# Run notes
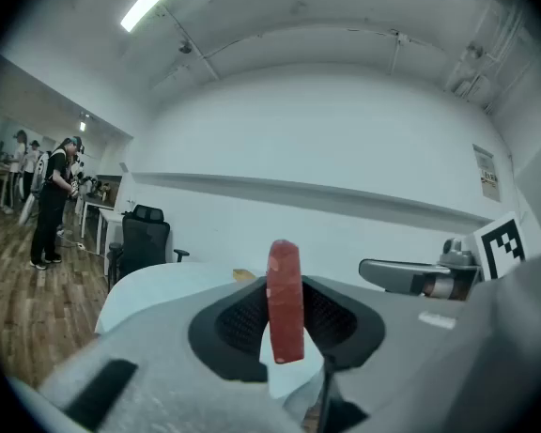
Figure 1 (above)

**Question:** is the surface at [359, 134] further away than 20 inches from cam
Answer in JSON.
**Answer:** {"result": true}

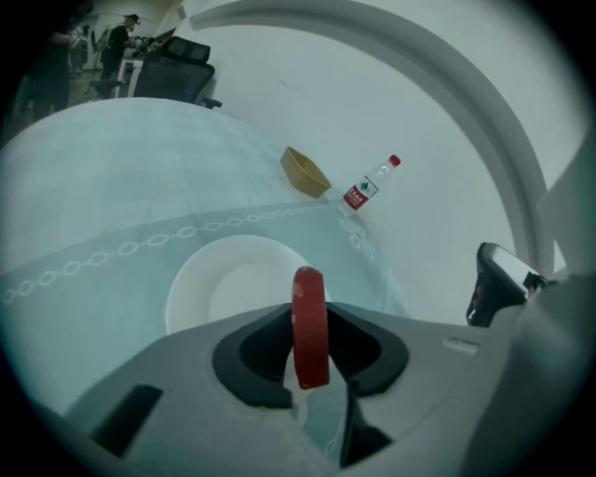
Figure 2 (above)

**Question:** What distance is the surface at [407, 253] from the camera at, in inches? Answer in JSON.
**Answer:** {"result_in": 22.2}

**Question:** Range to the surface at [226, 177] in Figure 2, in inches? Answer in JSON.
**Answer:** {"result_in": 7.9}

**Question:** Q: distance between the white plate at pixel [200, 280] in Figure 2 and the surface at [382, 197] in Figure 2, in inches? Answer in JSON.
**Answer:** {"result_in": 25.6}

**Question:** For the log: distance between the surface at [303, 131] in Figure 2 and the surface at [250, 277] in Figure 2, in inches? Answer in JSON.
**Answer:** {"result_in": 27.5}

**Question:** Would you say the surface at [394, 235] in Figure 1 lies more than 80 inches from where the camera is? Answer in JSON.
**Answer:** {"result": false}

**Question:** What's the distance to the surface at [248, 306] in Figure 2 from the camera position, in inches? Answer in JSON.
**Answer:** {"result_in": 4.7}

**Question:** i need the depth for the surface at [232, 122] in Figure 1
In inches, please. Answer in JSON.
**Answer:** {"result_in": 50.9}

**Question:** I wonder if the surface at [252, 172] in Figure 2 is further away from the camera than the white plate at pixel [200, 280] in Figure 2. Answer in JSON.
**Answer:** {"result": true}

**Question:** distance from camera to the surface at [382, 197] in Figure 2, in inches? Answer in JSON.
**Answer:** {"result_in": 21.2}

